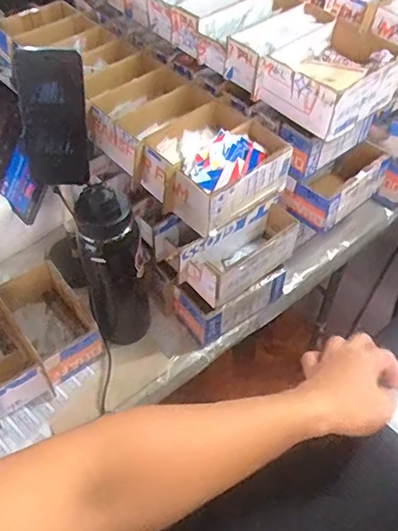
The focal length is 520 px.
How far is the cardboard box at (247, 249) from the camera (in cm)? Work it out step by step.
Endpoints: (193, 290), (299, 222)
Actual size ≈ 17.7 cm
Apparent size = sqrt((299 - 193)^2 + (290 - 222)^2) = 126 px
Depth = focal length * actual size / apparent size = 520 * 17.7 / 126 = 73.0 cm
